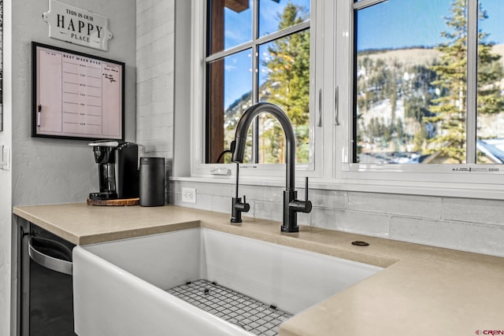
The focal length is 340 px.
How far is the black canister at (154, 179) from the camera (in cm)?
175.5
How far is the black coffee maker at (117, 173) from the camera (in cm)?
181.6
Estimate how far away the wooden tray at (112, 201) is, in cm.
177.1
